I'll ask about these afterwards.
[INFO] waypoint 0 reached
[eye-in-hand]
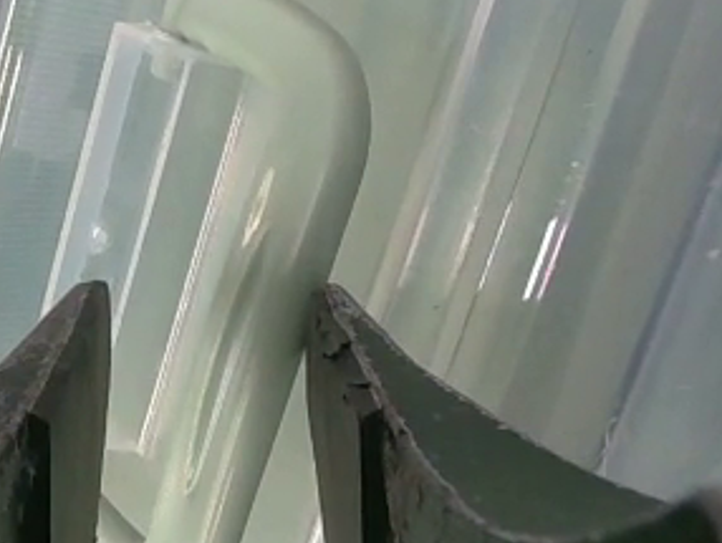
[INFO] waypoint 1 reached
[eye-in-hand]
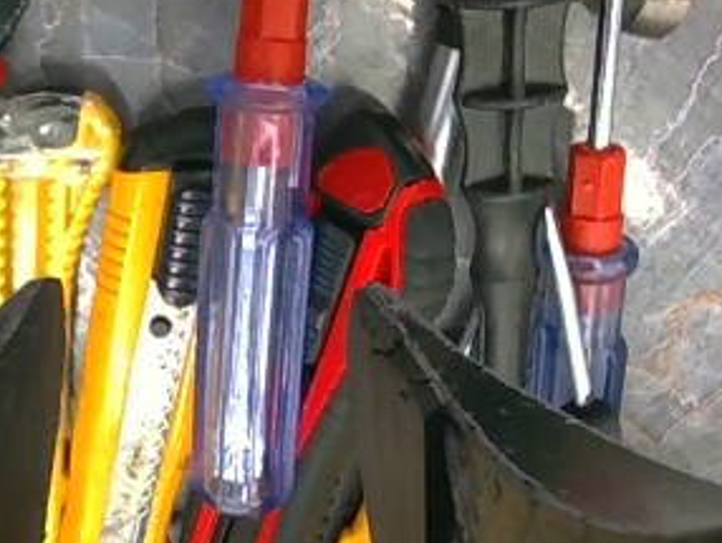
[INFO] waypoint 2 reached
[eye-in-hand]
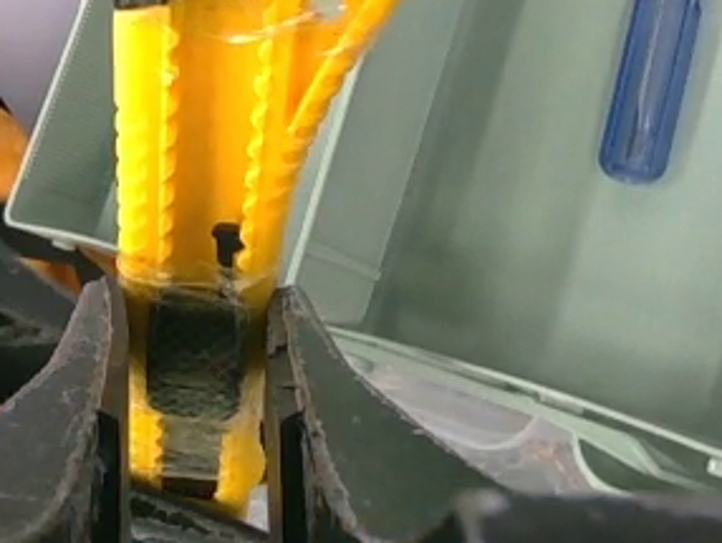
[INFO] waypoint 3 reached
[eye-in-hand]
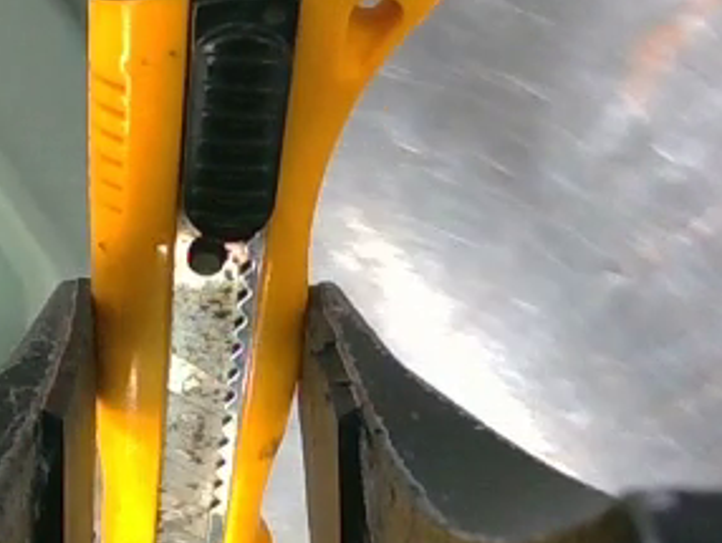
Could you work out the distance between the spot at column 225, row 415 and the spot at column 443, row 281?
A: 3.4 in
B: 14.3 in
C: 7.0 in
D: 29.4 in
C: 7.0 in
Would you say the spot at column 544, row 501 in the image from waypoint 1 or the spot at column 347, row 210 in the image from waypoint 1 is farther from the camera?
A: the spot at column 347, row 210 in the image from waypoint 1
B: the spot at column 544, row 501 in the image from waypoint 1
A: the spot at column 347, row 210 in the image from waypoint 1
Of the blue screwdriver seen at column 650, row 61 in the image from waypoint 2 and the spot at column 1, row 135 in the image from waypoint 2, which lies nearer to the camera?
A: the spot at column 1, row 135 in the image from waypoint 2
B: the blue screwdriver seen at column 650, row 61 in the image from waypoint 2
B: the blue screwdriver seen at column 650, row 61 in the image from waypoint 2
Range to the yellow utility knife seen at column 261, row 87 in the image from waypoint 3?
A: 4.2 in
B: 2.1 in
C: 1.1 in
A: 4.2 in
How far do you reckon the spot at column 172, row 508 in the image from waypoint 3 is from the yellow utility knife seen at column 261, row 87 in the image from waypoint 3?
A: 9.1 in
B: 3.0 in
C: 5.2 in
B: 3.0 in
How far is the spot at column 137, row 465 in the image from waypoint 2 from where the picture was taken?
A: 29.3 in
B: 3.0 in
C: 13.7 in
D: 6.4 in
D: 6.4 in
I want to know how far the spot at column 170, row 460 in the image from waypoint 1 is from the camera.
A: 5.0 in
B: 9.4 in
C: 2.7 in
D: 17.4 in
B: 9.4 in
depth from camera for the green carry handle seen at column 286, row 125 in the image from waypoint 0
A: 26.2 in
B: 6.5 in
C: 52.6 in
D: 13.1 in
B: 6.5 in
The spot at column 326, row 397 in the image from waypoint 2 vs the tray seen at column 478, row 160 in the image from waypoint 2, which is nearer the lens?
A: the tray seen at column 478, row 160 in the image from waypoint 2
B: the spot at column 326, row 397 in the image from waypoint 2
B: the spot at column 326, row 397 in the image from waypoint 2
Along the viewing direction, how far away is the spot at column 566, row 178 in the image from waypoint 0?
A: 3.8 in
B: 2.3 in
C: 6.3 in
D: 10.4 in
C: 6.3 in
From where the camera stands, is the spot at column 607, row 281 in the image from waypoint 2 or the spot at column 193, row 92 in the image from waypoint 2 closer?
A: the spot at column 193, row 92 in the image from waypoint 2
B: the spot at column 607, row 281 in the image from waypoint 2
A: the spot at column 193, row 92 in the image from waypoint 2
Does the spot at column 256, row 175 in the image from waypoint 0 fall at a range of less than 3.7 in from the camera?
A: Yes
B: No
B: No
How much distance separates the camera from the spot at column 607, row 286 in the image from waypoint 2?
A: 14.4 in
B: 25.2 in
A: 14.4 in
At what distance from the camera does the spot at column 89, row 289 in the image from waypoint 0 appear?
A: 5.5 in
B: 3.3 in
A: 5.5 in
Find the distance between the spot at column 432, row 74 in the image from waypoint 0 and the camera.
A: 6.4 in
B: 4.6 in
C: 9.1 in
A: 6.4 in
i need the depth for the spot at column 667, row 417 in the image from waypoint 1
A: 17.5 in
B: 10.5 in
B: 10.5 in
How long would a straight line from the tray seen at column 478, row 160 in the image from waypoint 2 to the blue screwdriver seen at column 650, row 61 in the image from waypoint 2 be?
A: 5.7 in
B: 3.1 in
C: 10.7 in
B: 3.1 in
